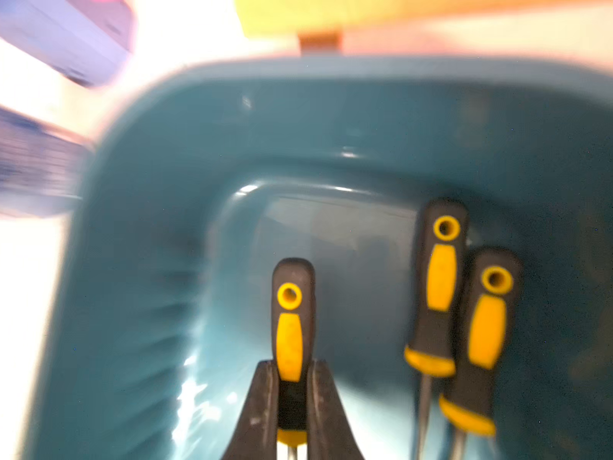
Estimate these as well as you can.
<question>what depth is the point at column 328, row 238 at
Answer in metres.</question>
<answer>0.124 m</answer>
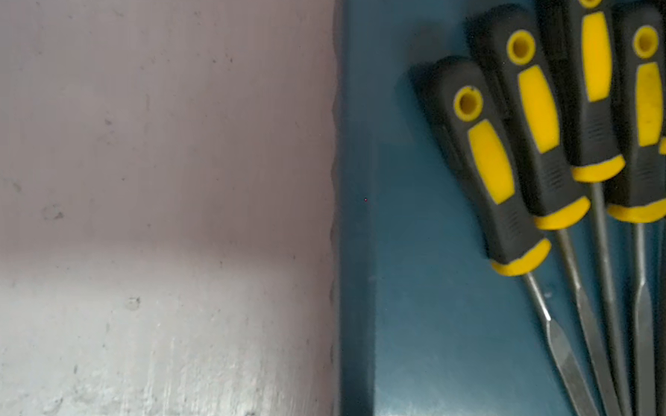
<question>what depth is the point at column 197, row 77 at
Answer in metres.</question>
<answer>0.128 m</answer>
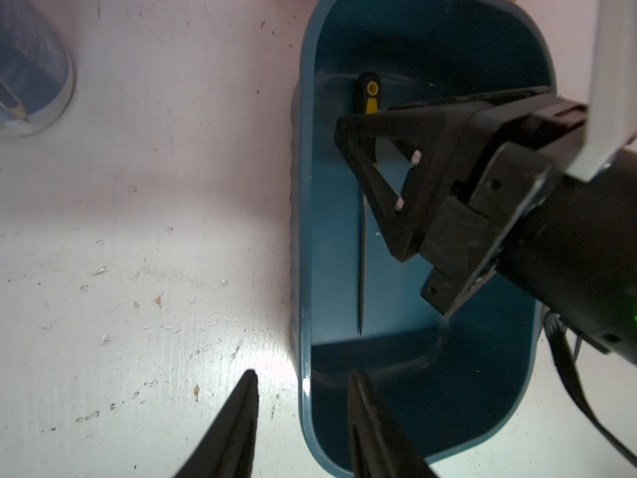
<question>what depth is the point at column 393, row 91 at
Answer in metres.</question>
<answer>0.197 m</answer>
